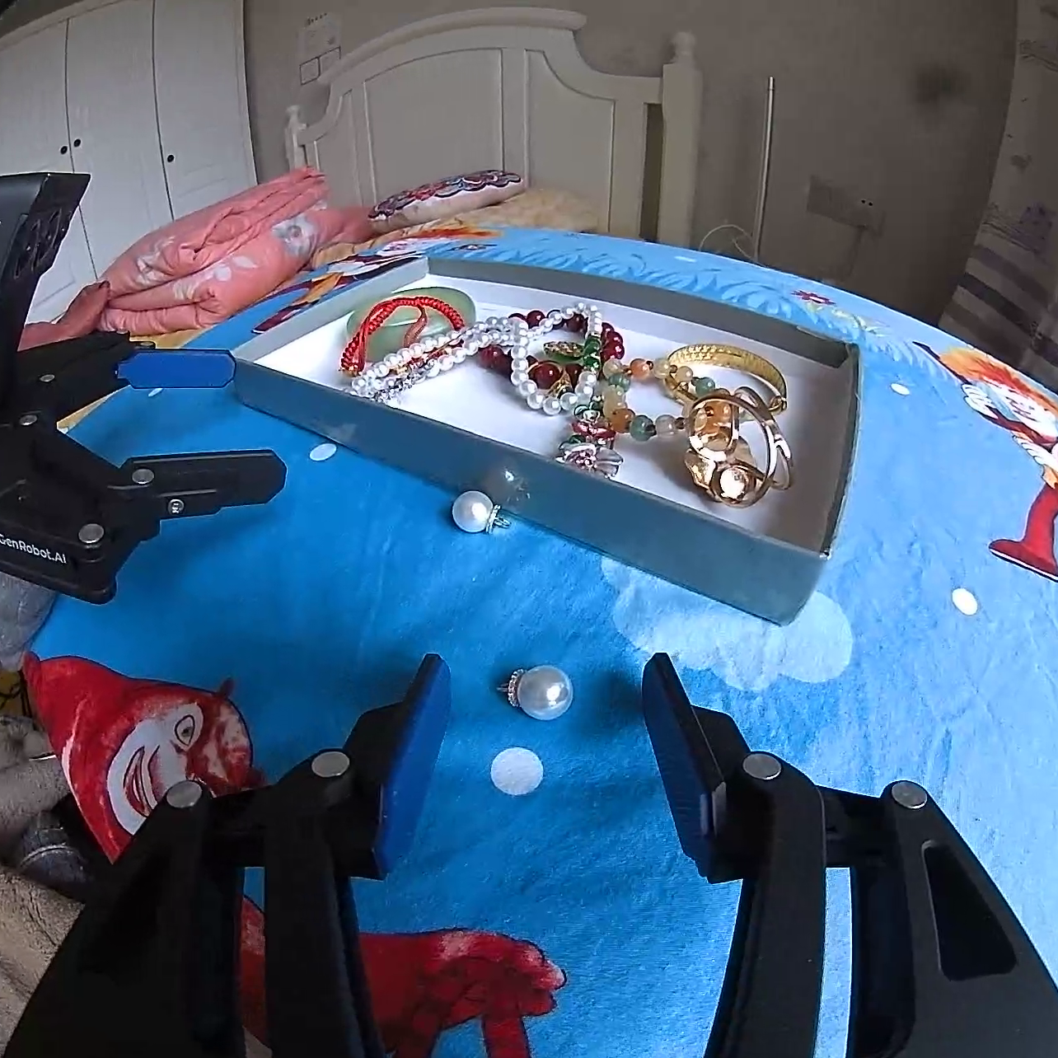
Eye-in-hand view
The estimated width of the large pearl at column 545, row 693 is 0.014 metres.
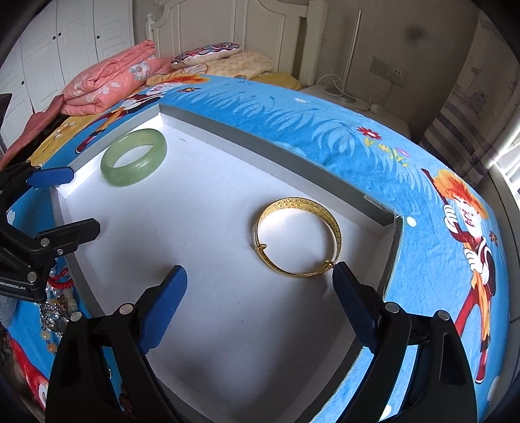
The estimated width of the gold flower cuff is 0.063 metres.
